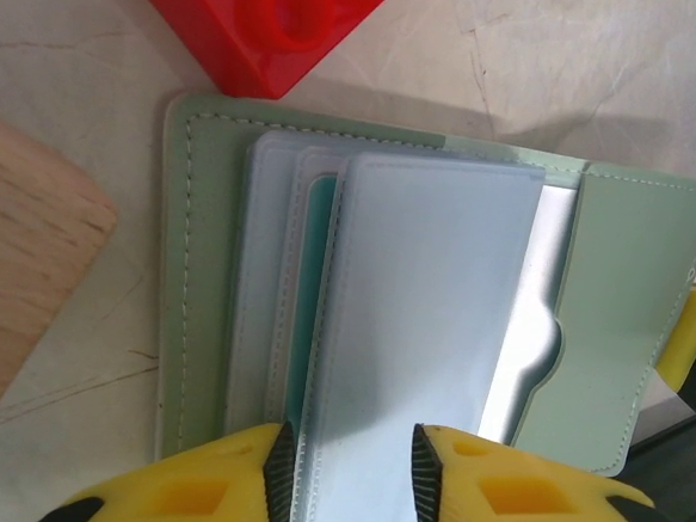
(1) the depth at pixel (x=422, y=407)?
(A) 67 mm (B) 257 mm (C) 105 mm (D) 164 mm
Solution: C
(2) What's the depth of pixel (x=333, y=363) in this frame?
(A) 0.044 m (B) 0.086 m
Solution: B
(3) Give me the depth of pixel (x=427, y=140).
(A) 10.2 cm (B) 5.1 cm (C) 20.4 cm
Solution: A
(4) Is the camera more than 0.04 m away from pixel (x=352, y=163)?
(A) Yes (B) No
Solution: A
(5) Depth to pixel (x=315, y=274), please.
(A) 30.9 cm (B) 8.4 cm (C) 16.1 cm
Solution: B
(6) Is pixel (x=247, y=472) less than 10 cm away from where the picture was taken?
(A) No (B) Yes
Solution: B
